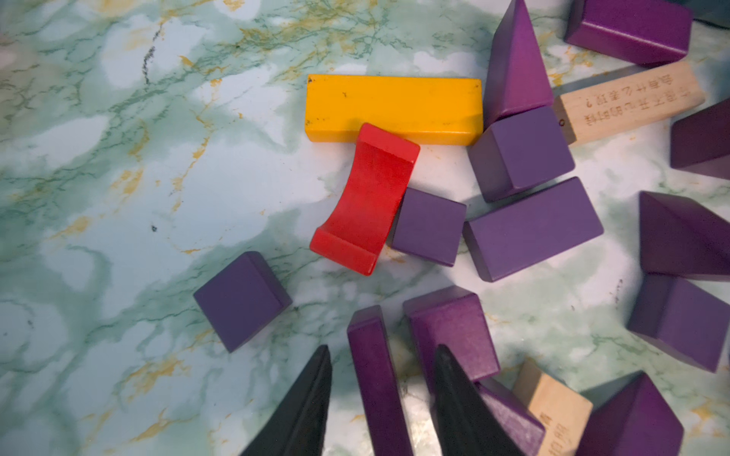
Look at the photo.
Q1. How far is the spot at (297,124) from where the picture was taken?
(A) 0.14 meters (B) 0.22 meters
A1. A

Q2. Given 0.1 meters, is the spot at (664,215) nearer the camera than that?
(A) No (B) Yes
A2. A

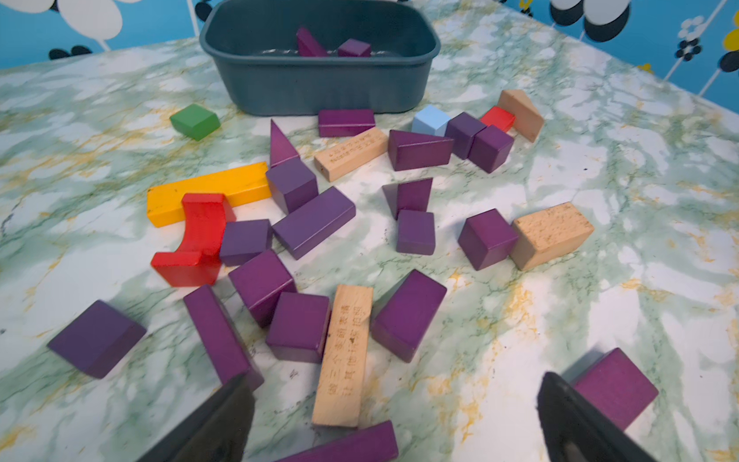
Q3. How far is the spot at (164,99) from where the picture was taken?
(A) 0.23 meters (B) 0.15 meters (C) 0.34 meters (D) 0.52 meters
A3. C

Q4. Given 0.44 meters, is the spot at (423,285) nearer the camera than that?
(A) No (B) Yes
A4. B

